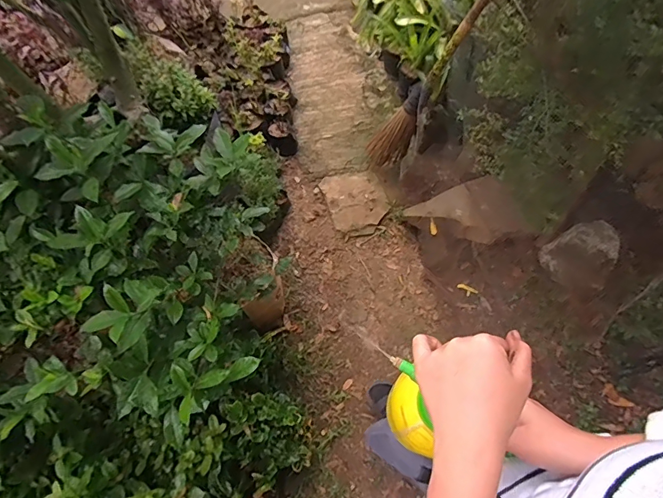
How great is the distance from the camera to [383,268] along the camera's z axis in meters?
1.618

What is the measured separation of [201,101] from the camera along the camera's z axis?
1.292m

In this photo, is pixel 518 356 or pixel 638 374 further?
pixel 638 374

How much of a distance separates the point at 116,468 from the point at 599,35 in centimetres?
147.3

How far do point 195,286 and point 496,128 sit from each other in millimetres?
1034

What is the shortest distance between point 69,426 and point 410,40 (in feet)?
5.341

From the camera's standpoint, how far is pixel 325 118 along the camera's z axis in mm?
2002

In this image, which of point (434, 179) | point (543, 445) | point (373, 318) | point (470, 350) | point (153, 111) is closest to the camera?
point (470, 350)

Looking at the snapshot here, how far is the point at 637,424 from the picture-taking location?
121.0 cm

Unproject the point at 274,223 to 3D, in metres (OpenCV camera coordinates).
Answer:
(-0.215, -0.099, 1.666)

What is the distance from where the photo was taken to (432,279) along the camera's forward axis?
59.37 inches

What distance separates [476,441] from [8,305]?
94.7cm

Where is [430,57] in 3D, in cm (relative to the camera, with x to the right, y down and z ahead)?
(38.8, -74.3, 166.1)

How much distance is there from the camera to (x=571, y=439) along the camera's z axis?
38.7 cm

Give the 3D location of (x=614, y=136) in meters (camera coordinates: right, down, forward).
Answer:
(0.629, -0.249, 0.911)

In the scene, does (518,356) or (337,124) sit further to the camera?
(337,124)

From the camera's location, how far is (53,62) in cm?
205.9

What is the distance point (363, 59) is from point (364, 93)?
0.686 ft

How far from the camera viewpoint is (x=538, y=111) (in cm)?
109.6

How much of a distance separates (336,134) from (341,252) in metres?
0.607

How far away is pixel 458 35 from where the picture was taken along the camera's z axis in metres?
1.256

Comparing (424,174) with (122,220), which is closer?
(122,220)

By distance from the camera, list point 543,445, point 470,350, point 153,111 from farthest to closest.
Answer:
point 153,111
point 543,445
point 470,350
